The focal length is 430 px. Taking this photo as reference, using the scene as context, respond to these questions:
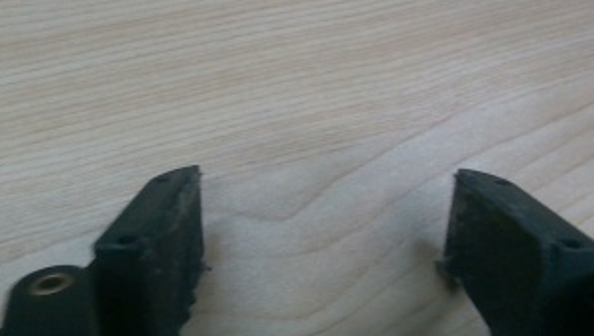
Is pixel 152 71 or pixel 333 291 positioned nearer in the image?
pixel 333 291

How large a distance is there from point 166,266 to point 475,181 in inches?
2.37

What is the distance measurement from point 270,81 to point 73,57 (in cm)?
6.3

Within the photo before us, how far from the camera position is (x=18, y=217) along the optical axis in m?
0.106

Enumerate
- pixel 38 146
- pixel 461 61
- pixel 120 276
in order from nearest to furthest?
pixel 120 276 < pixel 38 146 < pixel 461 61

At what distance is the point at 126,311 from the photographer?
0.064 m

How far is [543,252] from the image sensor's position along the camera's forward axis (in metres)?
0.064

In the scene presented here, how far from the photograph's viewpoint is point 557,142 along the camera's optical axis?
12.4 centimetres

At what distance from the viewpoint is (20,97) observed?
0.413 feet

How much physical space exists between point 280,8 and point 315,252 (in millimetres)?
88

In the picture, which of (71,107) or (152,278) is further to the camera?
(71,107)

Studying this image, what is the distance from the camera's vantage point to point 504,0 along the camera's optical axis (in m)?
0.155

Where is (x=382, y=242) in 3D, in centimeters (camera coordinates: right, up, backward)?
(2.1, -1.9, -10.6)

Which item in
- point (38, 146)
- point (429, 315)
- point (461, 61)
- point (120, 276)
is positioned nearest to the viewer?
point (120, 276)

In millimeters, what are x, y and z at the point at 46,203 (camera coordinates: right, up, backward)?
(-65, -9, -108)

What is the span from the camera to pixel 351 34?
144mm

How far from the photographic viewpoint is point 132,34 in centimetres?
14.1

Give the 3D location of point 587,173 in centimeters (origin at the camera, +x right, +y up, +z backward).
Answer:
(8.0, -0.2, -11.8)

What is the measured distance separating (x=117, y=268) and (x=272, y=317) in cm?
4.4

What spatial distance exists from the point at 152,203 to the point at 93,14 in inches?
3.96

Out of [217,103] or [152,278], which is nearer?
[152,278]

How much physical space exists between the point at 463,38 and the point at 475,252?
89 millimetres

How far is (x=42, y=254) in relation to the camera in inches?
3.98
